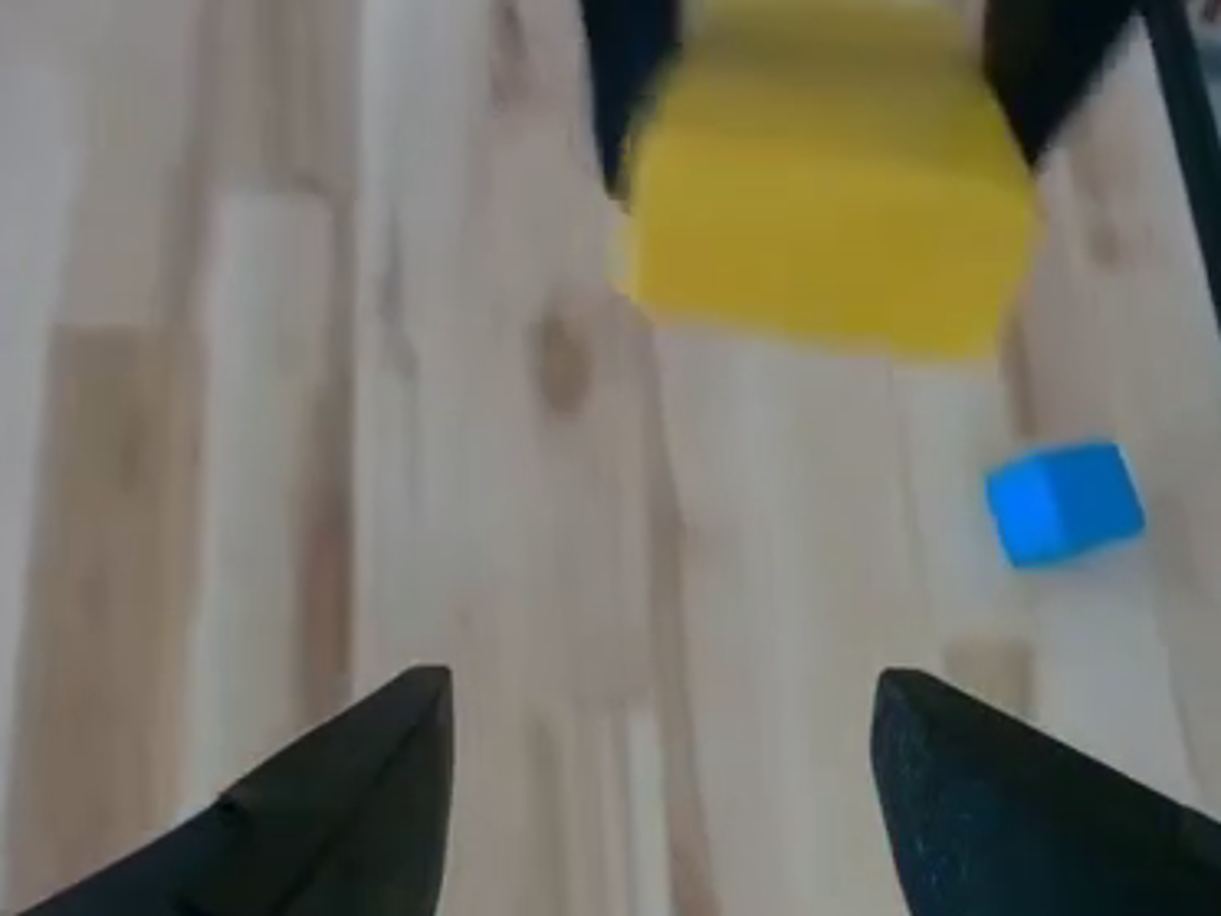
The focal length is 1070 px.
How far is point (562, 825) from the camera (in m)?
0.301
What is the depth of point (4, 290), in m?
0.313
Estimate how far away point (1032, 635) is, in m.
0.346
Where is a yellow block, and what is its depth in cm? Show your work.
Location: (828, 178)
Edge pixels: (637, 131), (1031, 201)
Apparent size = sqrt((1031 - 637)^2 + (201 - 131)^2) = 400 px
Actual size ≈ 2.9 cm
Depth = focal length * actual size / apparent size = 1070 * 2.9 / 400 = 7.8 cm
